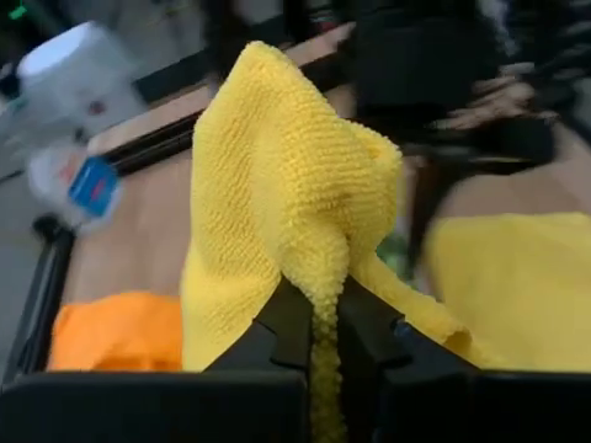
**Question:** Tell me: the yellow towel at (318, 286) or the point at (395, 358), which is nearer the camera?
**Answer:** The point at (395, 358).

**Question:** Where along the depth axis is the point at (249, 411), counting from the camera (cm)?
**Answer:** 3.4 centimetres.

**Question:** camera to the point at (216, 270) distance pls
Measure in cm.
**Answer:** 11.5 centimetres.

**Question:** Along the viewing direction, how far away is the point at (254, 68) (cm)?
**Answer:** 10.3 centimetres.

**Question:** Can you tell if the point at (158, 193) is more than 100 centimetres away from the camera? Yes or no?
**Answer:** No.

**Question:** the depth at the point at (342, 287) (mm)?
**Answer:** 91 millimetres.

